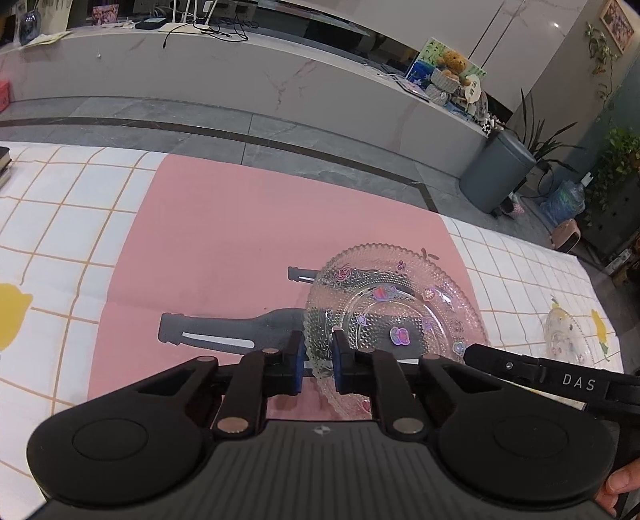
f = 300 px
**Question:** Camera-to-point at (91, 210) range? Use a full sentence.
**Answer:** The point at (91, 210) appears at a camera distance of 6.7 inches.

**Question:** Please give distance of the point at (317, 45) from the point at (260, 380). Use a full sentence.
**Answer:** Going straight from the point at (317, 45) to the point at (260, 380) covers 57.1 inches.

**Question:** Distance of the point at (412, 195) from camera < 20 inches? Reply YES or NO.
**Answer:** NO

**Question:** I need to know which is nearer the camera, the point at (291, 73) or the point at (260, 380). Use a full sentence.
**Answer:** When the point at (291, 73) and the point at (260, 380) are compared by distance to the camera, the closer is the point at (260, 380).

